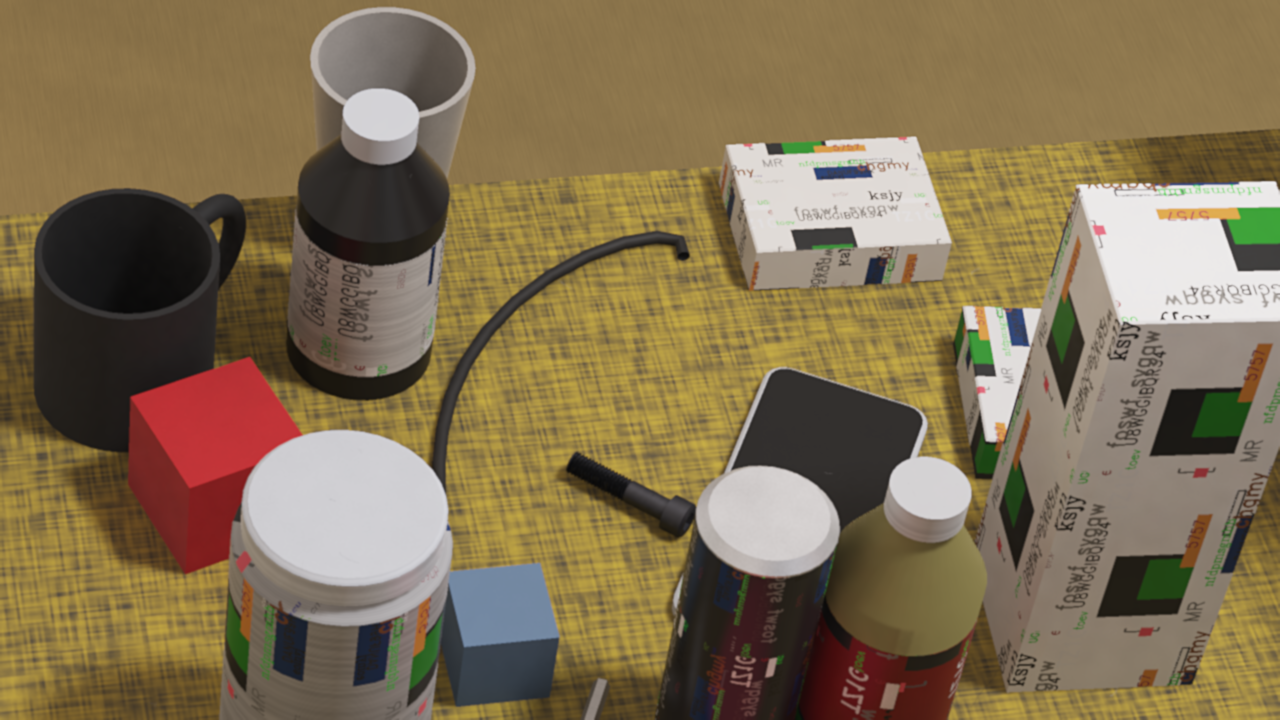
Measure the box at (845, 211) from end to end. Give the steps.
Actual size ~ 9.3 cm
Edges: (729, 218), (939, 207)
Size in the image = sqrt((939 - 729)**2 + (218 - 207)**2) = 210 px
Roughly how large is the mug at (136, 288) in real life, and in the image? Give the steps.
Actual size ~ 10.7 cm
Edges: (126, 452), (143, 189)
Size in the image = sqrt((143 - 126)**2 + (452 - 189)**2) = 264 px
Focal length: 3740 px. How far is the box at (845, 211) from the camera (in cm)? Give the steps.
Depth = focal length * actual size / size in the image = 3740 * 9.3 / 210 = 165.6 cm
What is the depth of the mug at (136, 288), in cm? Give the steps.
Depth = focal length * actual size / size in the image = 3740 * 10.7 / 264 = 151.6 cm
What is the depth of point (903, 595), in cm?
137.1
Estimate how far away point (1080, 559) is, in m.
1.44
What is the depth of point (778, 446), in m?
1.56
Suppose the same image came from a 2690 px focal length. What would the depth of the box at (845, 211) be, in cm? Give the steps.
Depth = focal length * actual size / size in the image = 2690 * 9.3 / 210 = 119.1 cm
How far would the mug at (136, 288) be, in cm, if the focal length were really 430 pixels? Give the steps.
Depth = focal length * actual size / size in the image = 430 * 10.7 / 264 = 17.4 cm
